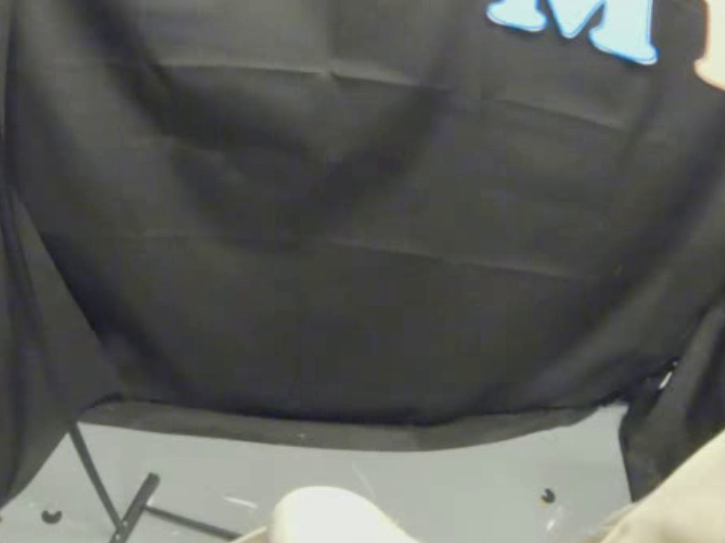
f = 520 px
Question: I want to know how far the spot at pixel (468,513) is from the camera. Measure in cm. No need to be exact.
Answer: 63

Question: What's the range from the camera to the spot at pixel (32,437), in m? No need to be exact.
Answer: 0.63

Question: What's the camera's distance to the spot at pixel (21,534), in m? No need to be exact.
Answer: 0.51

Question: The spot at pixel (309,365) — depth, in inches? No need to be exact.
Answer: 26

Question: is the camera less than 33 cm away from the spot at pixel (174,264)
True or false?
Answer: false

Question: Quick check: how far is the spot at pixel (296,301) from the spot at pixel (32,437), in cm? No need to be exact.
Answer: 49

